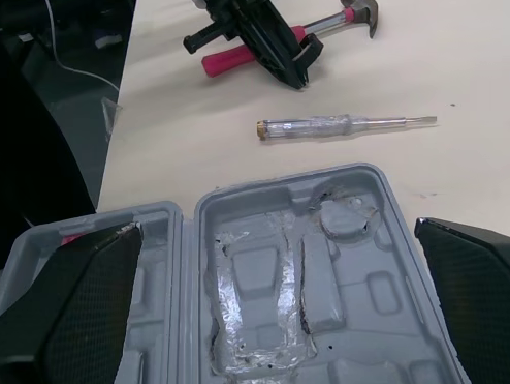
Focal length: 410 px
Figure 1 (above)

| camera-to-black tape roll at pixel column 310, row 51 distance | 33.4 cm |
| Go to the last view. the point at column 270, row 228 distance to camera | 25.1 cm |
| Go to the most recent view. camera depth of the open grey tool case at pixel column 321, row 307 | 20.5 cm |
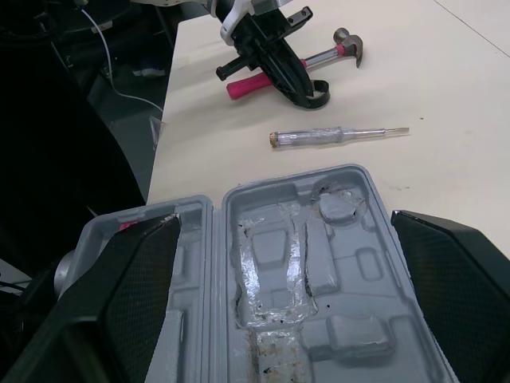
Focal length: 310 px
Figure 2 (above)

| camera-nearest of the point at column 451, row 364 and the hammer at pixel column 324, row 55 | The point at column 451, row 364 |
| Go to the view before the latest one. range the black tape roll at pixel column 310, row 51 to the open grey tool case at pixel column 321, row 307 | 21.5 cm |
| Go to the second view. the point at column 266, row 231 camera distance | 24.3 cm |
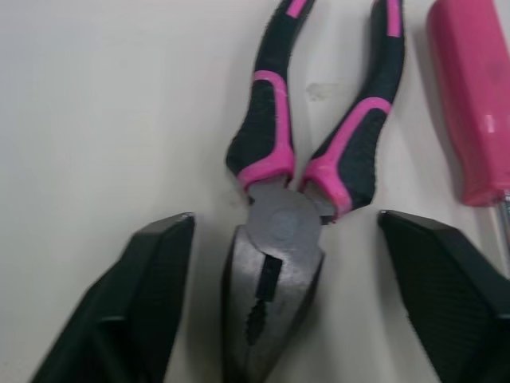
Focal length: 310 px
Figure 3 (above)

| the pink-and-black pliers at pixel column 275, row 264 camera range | 7.8 cm |
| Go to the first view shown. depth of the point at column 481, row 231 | 8.4 cm |
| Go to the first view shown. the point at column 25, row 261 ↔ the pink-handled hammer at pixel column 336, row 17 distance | 34.0 cm |
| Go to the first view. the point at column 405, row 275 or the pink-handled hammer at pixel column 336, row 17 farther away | The pink-handled hammer at pixel column 336, row 17 |
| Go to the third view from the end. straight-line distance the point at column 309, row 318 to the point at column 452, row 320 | 12.2 cm |
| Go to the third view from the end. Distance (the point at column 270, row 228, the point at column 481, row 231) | 17.2 cm |
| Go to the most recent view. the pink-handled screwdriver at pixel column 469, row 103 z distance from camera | 9.7 cm |
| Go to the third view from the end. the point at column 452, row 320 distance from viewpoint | 8.8 cm |
